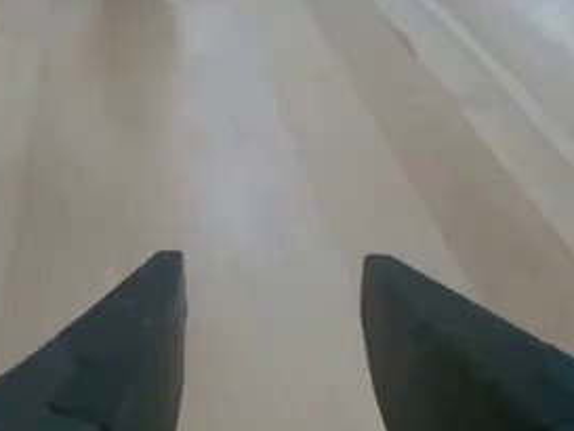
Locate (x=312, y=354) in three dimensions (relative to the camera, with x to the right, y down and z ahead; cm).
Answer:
(0.9, 5.2, 26.4)

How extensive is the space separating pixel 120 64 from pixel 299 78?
0.118 m

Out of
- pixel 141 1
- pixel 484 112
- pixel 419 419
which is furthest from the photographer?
pixel 141 1

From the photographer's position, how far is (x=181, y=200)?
340 millimetres

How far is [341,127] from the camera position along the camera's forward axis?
38.5cm

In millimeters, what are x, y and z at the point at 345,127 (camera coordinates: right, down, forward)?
(31, -49, 385)

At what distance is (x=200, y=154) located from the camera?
0.367m

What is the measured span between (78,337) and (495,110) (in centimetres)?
35.6

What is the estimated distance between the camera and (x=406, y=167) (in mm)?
360

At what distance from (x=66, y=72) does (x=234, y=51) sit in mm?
111

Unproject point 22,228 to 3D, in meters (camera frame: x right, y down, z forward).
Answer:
(-0.128, 0.006, 0.321)

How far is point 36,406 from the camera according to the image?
0.199 ft

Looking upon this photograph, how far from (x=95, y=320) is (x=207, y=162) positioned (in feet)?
0.936

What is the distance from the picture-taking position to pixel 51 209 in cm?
33.3

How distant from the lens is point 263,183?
1.147ft

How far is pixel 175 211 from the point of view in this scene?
1.097 ft

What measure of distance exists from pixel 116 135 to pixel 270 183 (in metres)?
0.097

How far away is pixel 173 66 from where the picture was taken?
1.434ft

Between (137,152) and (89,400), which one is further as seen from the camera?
(137,152)

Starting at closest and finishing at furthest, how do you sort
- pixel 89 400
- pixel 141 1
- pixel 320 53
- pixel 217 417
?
pixel 89 400 → pixel 217 417 → pixel 320 53 → pixel 141 1

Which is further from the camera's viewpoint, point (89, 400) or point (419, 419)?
point (419, 419)

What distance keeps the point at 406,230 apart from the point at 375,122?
0.283ft

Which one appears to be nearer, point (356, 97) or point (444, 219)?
point (444, 219)
